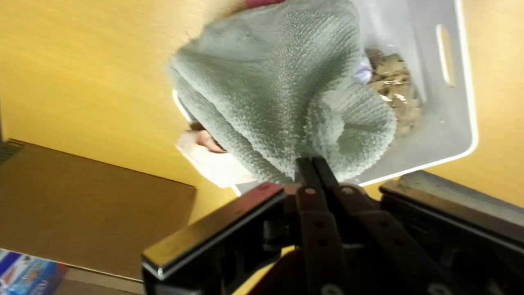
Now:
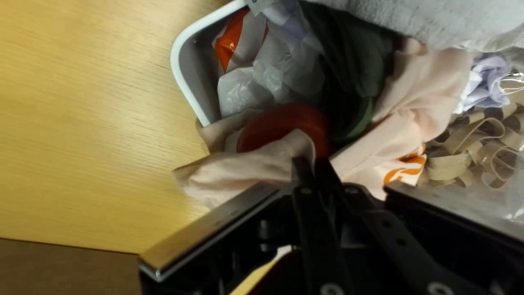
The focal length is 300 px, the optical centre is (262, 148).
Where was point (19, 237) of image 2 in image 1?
[111, 163]
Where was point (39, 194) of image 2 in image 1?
[121, 140]
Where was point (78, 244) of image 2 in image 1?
[142, 170]
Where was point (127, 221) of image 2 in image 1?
[168, 160]
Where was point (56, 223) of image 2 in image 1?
[130, 157]
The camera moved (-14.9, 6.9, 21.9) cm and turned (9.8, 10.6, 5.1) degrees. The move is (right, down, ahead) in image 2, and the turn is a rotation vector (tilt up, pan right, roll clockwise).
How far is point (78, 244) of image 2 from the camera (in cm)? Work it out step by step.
Same point in image 1: (142, 170)
Lens distortion: small
Corrected for the turn = (142, 170) rotated by (-9.8, -10.6, -5.1) degrees = (71, 243)
Disparity in x = 71 - 78 = -7 px, too small to triangulate
Depth by eye: about 42.4 cm
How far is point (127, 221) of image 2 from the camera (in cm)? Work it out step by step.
Same point in image 1: (168, 160)
Lens distortion: small
Corrected for the turn = (168, 160) rotated by (-9.8, -10.6, -5.1) degrees = (103, 227)
Disparity in x = 103 - 127 = -24 px
Pixels from centre = 103 - 262 = -159 px
Depth = (focal length * move right - pixels from centre * move ahead) / disparity = (300 * (-14.9) - (-159) * 21.9) / (-24) = (-4470 - (-3482.1)) / (-24) = -987.9 / (-24) = 41.2 cm
